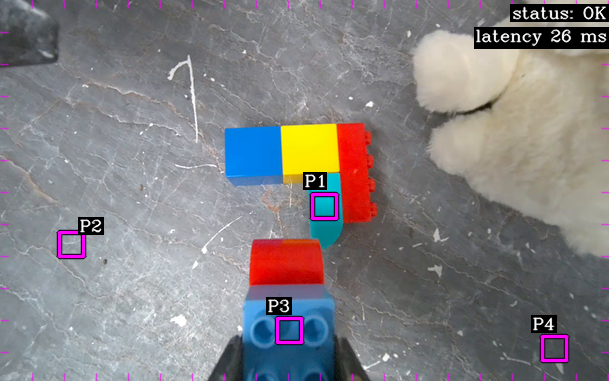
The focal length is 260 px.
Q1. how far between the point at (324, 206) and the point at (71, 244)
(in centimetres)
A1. around 19.1 centimetres

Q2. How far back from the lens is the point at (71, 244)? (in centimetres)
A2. around 18.4 centimetres

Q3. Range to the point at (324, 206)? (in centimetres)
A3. around 16.9 centimetres

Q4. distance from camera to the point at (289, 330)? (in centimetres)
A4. around 7.9 centimetres

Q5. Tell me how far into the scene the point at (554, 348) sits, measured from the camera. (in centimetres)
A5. around 19.7 centimetres

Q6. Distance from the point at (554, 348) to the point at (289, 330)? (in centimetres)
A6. around 23.5 centimetres

